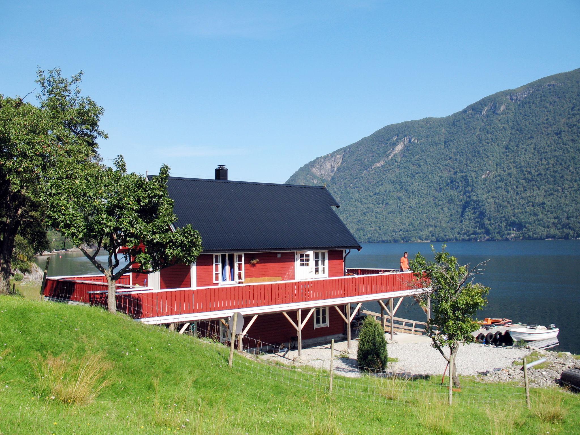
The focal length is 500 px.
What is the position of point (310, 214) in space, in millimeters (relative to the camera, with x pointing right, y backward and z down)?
(1163, -28219, -150)

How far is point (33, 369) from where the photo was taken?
35.4 feet

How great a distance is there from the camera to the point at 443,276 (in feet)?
58.0

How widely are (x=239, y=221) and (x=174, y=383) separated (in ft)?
42.8

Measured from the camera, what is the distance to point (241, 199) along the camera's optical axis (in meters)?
26.9

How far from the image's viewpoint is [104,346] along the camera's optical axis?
12867 millimetres

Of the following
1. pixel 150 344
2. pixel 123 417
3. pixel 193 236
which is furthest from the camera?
pixel 193 236

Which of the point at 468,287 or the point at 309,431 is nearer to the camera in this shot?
the point at 309,431

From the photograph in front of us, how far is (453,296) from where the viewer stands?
17.5 m

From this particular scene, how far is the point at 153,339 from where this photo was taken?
14328 mm

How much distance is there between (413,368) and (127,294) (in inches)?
490

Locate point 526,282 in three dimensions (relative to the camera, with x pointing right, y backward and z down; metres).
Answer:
(33.08, -70.50, 9.07)

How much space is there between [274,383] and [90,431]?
6.58m

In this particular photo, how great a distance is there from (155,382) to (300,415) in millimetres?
3464

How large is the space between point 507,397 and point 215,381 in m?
9.10

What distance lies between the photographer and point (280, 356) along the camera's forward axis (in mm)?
23062

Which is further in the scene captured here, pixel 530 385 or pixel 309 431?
pixel 530 385

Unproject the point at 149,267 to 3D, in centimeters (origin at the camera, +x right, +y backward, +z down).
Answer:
(-455, -1638, 162)

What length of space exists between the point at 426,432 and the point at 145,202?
35.3ft

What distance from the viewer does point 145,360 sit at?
12906 mm

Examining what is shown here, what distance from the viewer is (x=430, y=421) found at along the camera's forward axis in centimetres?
1088

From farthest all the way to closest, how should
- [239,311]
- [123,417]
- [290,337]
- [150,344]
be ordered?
[290,337]
[239,311]
[150,344]
[123,417]

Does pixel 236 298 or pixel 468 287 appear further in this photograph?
pixel 236 298
